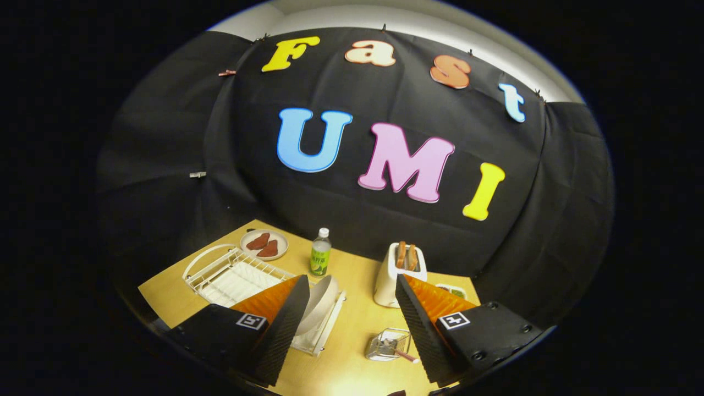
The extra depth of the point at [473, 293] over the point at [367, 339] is two hundred one millimetres.
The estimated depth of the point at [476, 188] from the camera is six hundred ninety-one millimetres.
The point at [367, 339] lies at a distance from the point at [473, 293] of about five hundred five millimetres.
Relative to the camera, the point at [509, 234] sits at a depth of seven hundred thirty-five millimetres.
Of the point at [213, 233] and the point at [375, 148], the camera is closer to the point at [375, 148].
